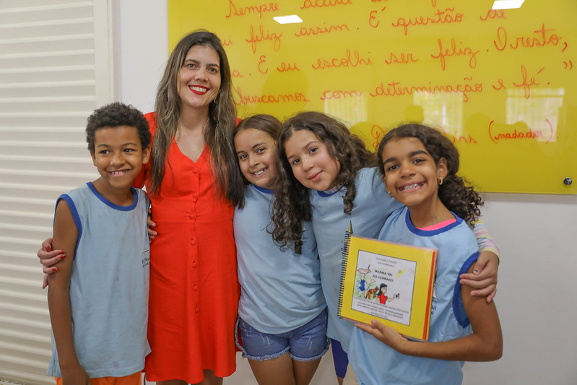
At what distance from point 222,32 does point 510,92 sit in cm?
135

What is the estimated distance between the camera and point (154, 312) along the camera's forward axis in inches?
56.7

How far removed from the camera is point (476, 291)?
0.98m

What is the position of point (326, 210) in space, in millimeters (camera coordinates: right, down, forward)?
(130, 62, 1342)

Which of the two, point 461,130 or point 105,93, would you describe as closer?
point 461,130

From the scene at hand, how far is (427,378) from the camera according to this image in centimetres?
108

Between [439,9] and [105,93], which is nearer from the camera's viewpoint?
[439,9]

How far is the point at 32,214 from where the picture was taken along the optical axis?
2229mm

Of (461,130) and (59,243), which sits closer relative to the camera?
(59,243)

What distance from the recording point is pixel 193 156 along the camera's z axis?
1472 mm

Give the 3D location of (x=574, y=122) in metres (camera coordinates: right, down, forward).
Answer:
(1.16, -0.28, 1.57)

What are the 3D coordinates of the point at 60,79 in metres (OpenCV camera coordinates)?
(-1.26, -0.62, 2.15)

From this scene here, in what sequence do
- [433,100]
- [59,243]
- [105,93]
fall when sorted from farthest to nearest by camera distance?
[105,93] > [433,100] > [59,243]

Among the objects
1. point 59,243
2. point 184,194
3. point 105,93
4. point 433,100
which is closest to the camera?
point 59,243

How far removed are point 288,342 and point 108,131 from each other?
0.98 metres

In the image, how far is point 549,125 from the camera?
160 cm

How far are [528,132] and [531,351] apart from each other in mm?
961

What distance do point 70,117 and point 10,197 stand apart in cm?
61

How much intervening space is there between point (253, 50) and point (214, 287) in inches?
45.3

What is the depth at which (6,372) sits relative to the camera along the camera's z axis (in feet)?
7.59

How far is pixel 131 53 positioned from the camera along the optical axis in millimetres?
2092

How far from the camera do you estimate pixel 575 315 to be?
1673 mm

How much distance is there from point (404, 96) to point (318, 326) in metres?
1.05
